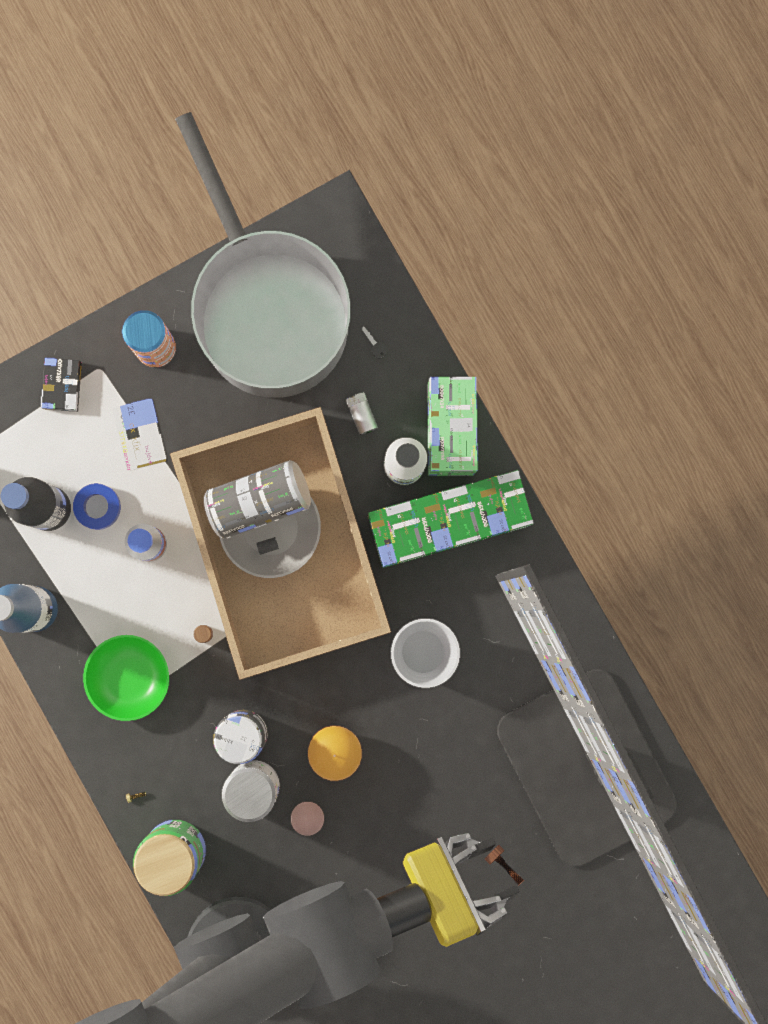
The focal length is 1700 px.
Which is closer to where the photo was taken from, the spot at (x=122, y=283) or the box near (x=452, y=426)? the box near (x=452, y=426)
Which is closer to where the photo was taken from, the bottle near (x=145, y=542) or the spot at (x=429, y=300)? the bottle near (x=145, y=542)
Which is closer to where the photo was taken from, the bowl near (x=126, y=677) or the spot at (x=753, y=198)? the bowl near (x=126, y=677)
